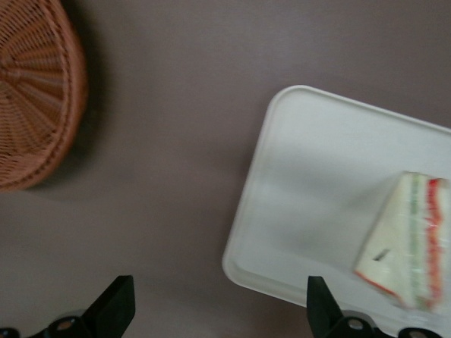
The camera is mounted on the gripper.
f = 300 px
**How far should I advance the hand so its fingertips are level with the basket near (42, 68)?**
21.5 cm ahead.

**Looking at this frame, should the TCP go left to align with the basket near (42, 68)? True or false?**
True

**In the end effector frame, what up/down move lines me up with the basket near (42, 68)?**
15.9 cm up in the wrist view.

